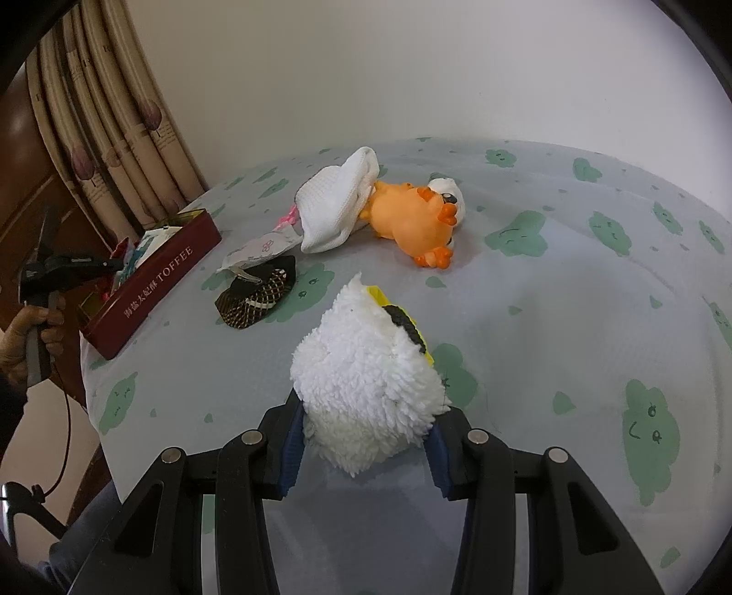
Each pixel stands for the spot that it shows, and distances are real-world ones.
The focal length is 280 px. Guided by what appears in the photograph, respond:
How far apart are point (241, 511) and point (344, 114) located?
1.921 ft

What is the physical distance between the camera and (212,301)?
24.6 cm

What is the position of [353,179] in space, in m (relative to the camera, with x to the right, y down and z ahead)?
(-0.008, -0.102, 0.203)

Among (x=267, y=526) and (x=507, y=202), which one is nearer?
(x=267, y=526)

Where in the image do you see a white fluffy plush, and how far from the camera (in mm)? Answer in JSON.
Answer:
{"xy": [366, 385], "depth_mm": 93}

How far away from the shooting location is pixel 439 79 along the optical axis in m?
0.324

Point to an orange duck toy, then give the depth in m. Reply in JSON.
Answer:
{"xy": [412, 220], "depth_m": 0.180}

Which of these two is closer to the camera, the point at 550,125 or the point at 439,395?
the point at 439,395

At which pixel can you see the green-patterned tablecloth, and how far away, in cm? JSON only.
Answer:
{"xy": [549, 298], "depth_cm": 15.1}

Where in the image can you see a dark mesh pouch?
(256, 298)

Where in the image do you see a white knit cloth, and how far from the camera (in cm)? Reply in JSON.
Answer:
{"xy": [334, 211], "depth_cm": 21.0}

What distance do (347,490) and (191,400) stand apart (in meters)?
0.130

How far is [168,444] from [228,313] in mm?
114

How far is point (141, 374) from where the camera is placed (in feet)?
0.651

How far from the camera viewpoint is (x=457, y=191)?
20.8cm

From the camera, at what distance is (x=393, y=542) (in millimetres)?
89

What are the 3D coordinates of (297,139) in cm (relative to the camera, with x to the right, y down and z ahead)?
(-15.0, -38.7, 54.4)

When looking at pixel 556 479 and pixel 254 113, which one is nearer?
pixel 556 479

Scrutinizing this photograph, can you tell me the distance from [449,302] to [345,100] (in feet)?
1.555

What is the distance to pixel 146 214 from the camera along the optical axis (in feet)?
2.342

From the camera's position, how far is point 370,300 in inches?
4.93

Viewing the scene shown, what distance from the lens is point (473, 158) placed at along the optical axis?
330 mm
